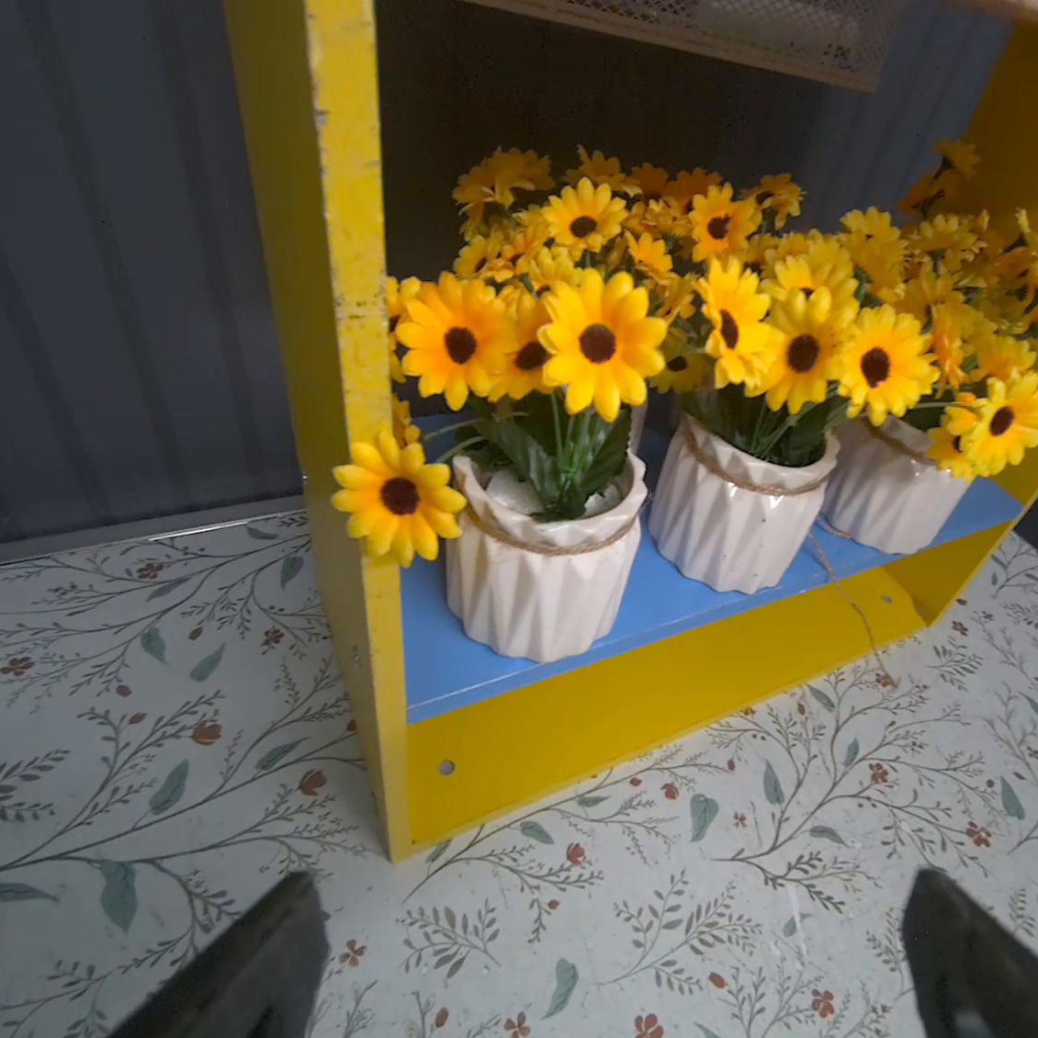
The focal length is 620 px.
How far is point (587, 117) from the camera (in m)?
0.467
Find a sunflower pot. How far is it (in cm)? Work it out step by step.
Position in the image: (736, 507)
Opposite edges: (659, 483), (812, 523)
Size in the image = √((812 - 659)² + (523 - 483)²) = 158 px
True size ≈ 8.5 cm
Distance = focal length · true size / size in the image = 620 · 8.5 / 158 = 33.4 cm
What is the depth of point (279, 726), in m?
0.393
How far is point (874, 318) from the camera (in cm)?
22.8
